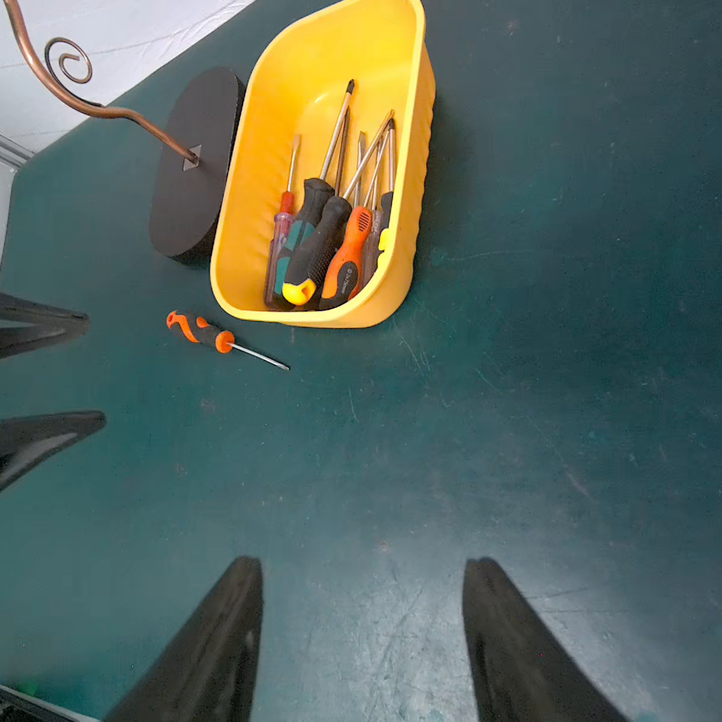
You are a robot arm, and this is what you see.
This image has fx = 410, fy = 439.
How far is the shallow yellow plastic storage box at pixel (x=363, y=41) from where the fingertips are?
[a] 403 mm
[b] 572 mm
[a] 403 mm

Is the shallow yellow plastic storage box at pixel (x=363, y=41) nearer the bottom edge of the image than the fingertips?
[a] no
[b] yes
[a] no

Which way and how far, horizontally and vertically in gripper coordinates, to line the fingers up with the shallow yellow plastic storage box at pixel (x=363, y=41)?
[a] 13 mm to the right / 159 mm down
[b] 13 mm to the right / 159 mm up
[b] 13 mm to the right / 159 mm up

